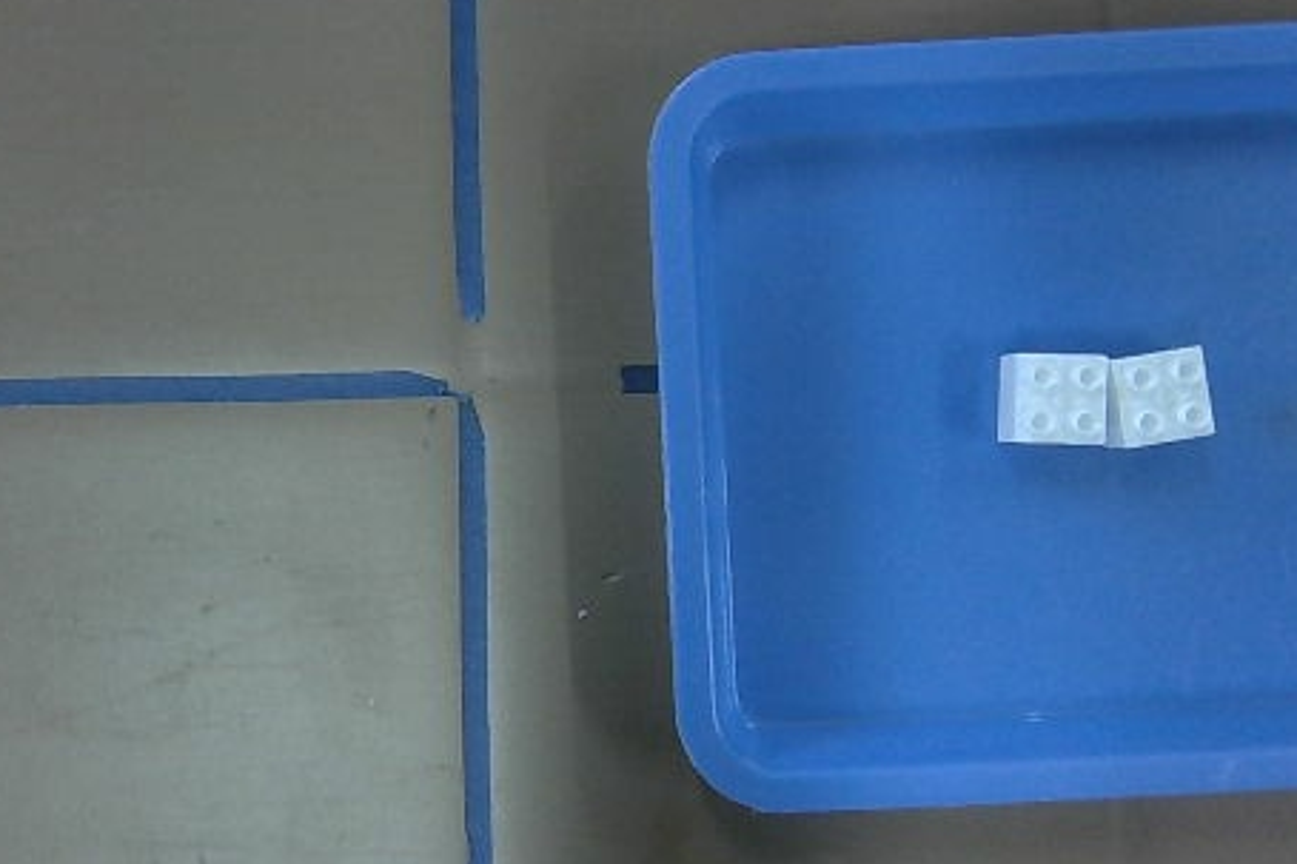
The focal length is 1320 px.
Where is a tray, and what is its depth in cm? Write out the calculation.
Position in the image: (930, 614)
Opposite edges: (1032, 37), (1069, 797)
Apparent size = √((1069 - 1032)² + (797 - 37)²) = 761 px
Physical size ≈ 26.6 cm
Distance from the camera = focal length · physical size / apparent size = 1320 · 26.6 / 761 = 46.1 cm
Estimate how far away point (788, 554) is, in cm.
49.2
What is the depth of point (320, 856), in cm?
50.1
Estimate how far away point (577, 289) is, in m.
0.495
